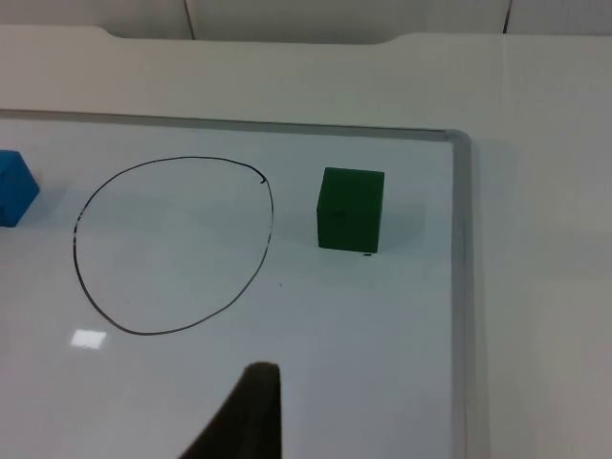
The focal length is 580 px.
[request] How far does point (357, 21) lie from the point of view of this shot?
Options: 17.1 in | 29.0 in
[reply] 29.0 in
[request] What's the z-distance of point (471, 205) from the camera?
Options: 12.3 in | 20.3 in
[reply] 20.3 in
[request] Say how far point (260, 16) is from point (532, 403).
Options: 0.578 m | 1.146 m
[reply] 0.578 m
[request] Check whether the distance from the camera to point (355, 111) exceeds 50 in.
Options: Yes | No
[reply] No
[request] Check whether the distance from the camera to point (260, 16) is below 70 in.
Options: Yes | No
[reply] Yes
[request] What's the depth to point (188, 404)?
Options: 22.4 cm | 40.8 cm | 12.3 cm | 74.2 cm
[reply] 40.8 cm
